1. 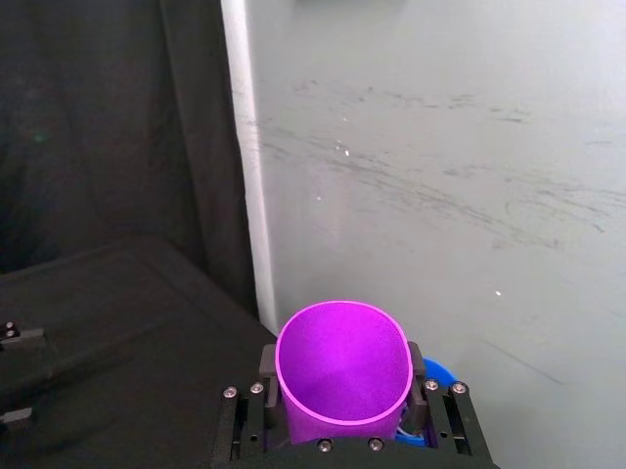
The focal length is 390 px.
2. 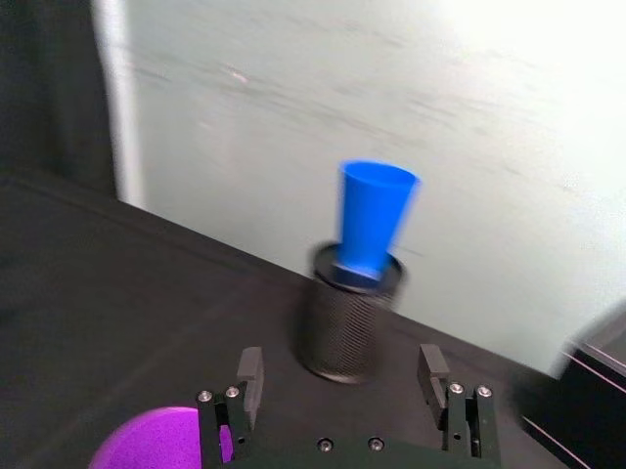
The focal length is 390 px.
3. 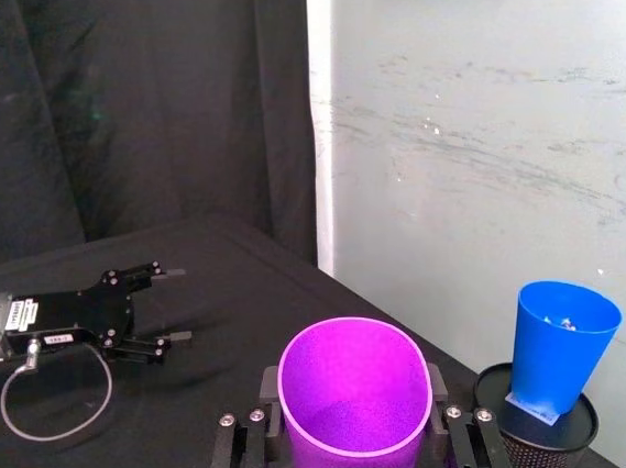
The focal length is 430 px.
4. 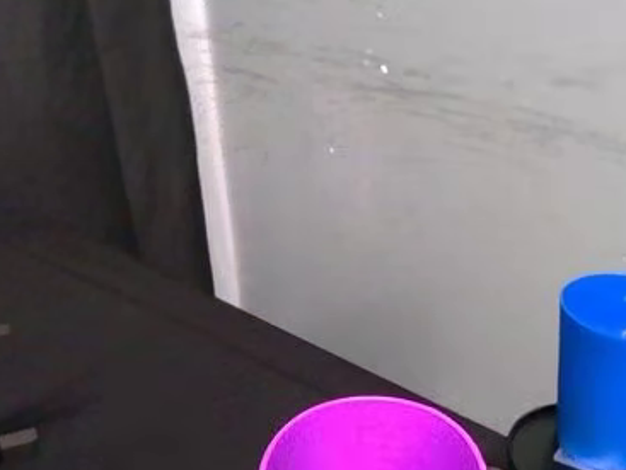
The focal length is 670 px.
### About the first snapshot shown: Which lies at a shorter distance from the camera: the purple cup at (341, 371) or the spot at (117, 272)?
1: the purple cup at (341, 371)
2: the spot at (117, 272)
1

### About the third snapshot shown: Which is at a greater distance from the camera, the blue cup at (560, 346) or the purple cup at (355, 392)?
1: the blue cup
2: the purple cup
1

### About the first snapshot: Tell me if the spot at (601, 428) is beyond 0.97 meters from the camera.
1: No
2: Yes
1

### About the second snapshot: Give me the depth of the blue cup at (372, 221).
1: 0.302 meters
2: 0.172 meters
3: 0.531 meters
1

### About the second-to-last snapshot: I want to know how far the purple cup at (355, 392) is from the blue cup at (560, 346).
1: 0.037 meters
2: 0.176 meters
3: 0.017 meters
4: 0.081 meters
2

